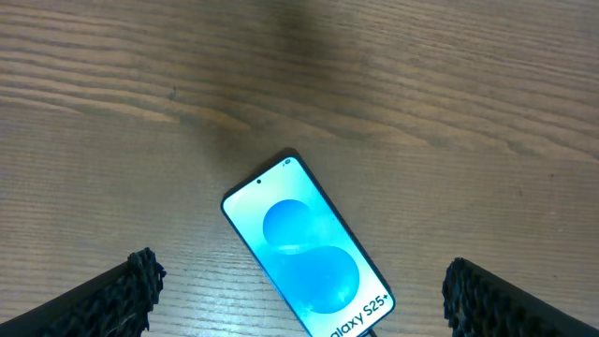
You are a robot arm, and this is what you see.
[INFO] the phone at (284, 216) left-right relation to gripper: left
